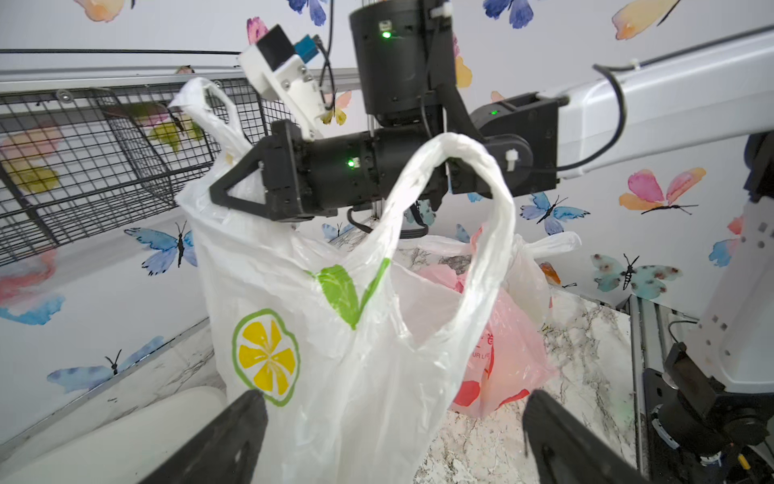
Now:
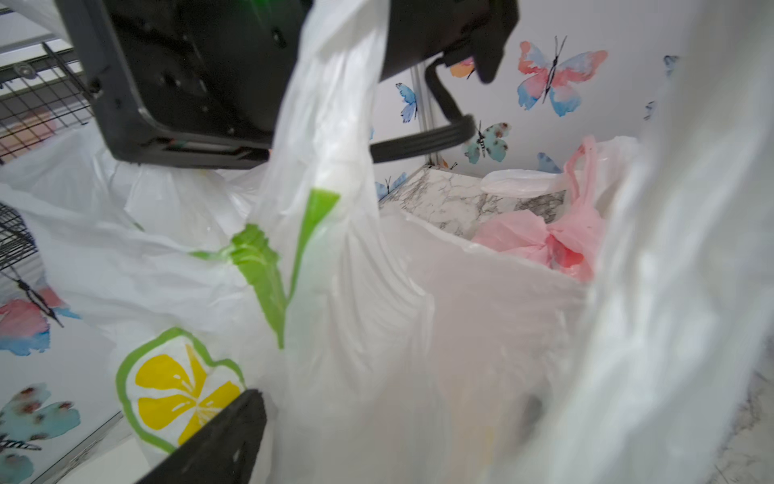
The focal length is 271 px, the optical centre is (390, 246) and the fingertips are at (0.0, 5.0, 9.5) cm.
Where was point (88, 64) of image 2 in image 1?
[277, 182]
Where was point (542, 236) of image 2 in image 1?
[454, 282]
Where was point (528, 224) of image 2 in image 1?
[446, 274]
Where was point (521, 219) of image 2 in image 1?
[442, 270]
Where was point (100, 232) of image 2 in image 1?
[256, 248]
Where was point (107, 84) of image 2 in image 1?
[284, 192]
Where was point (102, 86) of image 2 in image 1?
[279, 191]
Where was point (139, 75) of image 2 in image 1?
[300, 192]
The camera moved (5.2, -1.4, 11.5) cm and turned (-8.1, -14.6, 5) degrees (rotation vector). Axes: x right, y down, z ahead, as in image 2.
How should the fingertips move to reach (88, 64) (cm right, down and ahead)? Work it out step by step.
Match in image 1: (277, 182)
Lens distortion: small
Corrected for the turn = (277, 182) rotated by (8.1, 14.6, -5) degrees = (342, 153)
Disparity in x = 342 - 88 = 254 px
Pixels from centre = 342 - 390 = -48 px
Depth = (focal length · move right - pixels from centre · move ahead) / disparity = (271 · 5.2 - (-48) · 11.5) / 254 = (1409.2 - (-552)) / 254 = 1961.2 / 254 = 7.7 cm
Right of the camera ≈ -8.6 cm
Down from the camera ≈ -4.9 cm
From the fingertips = (right, down, depth) - fingertips = (-8.6, -4.9, 7.7) - (0.0, 5.0, 9.5) = (-8.6, -9.9, -1.8) cm
Between the fingers? no
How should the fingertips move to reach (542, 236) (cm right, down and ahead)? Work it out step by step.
Match in image 1: (454, 282)
Lens distortion: small
Corrected for the turn = (454, 282) rotated by (8.1, 14.6, -5) degrees = (534, 236)
Disparity in x = 534 - 542 = -8 px, too small to triangulate
Estimated depth ≈ 26.7 cm
Right of the camera = (x - centre x) · depth / focal length = (542 - 390) · 26.7 / 271 = 15.0 cm
Down from the camera = (y - centre y) · depth / focal length = (236 - 246) · 26.7 / 271 = -1.0 cm
From the fingertips = (right, down, depth) - fingertips = (15.0, -1.0, 26.7) - (0.0, 5.0, 9.5) = (15.0, -6.0, 17.2) cm
Between the fingers? no
